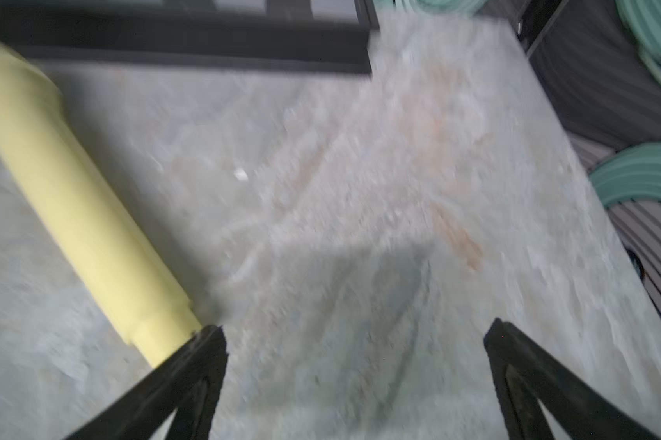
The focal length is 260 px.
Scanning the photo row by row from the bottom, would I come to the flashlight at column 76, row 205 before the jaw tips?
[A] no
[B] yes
A
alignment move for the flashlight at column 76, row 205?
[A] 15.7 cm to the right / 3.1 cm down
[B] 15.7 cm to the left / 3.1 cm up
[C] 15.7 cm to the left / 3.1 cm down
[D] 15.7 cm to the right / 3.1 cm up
B
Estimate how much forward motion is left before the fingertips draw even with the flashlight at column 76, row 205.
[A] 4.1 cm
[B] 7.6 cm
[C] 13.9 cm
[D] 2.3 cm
B
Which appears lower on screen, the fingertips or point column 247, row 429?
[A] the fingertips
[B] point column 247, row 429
B
